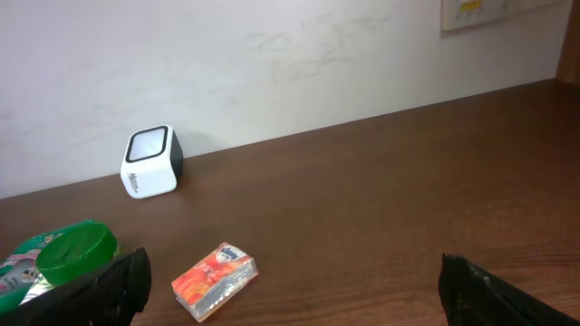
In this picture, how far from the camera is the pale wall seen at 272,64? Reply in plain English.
The estimated depth of the pale wall seen at 272,64 from the camera is 22.5 inches.

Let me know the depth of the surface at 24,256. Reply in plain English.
The camera sees the surface at 24,256 at a depth of 15.7 inches.

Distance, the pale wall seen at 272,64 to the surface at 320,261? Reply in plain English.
The Euclidean distance from the pale wall seen at 272,64 to the surface at 320,261 measures 15.6 inches.

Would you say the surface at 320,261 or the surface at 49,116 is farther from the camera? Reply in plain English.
Between the surface at 320,261 and the surface at 49,116, the greater distance from the camera belongs to the surface at 49,116.

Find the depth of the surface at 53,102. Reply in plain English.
In camera coordinates, the surface at 53,102 has a depth of 22.8 inches.

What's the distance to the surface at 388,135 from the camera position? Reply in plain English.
The surface at 388,135 appears at a camera distance of 21.4 inches.

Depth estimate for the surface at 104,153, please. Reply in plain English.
The distance between the lens and the surface at 104,153 is 25.0 inches.

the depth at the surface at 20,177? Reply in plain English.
The range from the camera to the surface at 20,177 is 25.5 inches.

